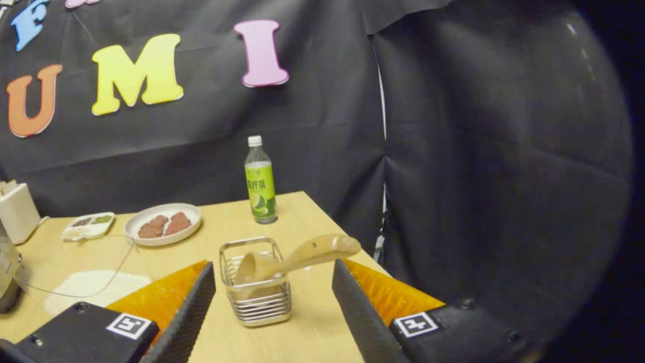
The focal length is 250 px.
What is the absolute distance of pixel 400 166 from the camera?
0.916 metres

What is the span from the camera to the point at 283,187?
85.7 centimetres

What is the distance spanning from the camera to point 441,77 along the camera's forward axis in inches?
25.18

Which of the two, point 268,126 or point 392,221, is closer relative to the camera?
point 268,126

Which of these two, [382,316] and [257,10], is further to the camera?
[257,10]

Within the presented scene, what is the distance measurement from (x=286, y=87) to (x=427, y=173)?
0.605m

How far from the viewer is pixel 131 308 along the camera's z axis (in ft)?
0.215

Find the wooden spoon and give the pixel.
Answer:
(300, 255)

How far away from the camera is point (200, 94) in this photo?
69.2cm

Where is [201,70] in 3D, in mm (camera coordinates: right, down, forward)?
(-400, -438, 676)

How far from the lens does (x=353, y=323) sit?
0.347 ft

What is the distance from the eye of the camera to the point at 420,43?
0.646 m

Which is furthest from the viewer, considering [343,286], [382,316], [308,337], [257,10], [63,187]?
[257,10]

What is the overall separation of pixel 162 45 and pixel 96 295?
0.898 meters

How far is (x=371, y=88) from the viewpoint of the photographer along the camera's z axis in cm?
88.1

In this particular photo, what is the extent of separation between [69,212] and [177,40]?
2.791 feet

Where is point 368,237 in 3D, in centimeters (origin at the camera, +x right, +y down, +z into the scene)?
(22.4, 29.4, 108.9)

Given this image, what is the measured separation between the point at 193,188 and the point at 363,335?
2.642 ft
